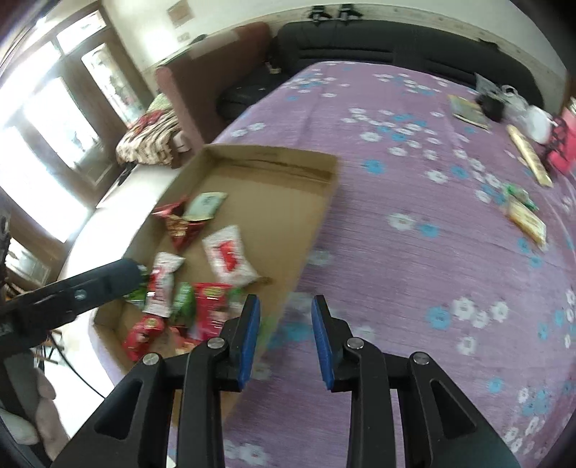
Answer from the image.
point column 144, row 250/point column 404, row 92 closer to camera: point column 144, row 250
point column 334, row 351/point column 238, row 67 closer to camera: point column 334, row 351
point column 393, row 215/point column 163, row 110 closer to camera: point column 393, row 215
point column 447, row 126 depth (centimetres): 26.0
